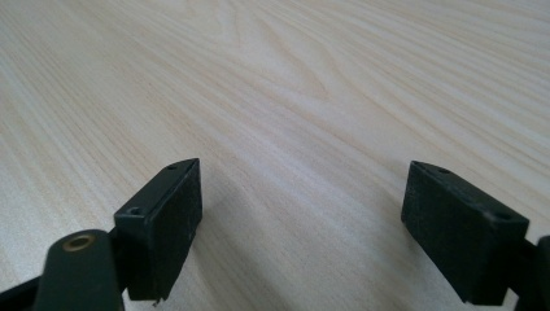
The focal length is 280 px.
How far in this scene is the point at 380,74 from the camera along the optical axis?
141 mm

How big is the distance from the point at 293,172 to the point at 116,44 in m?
0.120

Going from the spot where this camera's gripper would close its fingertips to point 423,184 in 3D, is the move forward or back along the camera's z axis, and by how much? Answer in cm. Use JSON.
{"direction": "back", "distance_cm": 3.3}

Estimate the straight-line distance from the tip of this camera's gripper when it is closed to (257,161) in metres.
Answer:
0.017

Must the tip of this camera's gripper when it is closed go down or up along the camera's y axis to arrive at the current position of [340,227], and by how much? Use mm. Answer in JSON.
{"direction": "down", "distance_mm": 20}

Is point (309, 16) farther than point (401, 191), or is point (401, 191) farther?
point (309, 16)

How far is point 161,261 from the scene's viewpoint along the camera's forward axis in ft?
0.208

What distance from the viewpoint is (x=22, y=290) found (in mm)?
53

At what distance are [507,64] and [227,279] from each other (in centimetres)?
16.9

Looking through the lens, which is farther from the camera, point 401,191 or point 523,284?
point 401,191

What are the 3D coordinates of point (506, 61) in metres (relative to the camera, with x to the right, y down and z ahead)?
(0.120, -0.048, 0.144)

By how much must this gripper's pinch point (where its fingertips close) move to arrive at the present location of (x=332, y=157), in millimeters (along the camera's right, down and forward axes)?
(15, -6, 5)

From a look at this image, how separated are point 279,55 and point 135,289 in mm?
122

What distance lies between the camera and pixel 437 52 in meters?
0.148

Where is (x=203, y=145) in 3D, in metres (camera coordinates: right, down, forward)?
(-0.030, -0.004, 0.120)

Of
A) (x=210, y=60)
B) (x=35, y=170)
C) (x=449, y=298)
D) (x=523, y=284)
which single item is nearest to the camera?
(x=523, y=284)

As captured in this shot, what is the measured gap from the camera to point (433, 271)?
9.6 cm

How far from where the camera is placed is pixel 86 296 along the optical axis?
4.4 centimetres

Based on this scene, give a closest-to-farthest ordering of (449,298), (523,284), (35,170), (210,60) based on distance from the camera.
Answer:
(523,284) → (449,298) → (35,170) → (210,60)

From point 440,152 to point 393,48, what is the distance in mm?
64

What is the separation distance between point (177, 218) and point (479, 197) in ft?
0.241

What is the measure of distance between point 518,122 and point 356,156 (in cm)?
7.8

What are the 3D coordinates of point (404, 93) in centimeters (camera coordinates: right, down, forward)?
(6.2, -2.9, 13.4)

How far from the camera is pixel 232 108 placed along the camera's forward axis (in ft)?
0.425

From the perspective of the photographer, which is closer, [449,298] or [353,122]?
[449,298]

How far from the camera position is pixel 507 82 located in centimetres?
13.8

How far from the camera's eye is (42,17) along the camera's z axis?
16.3 cm
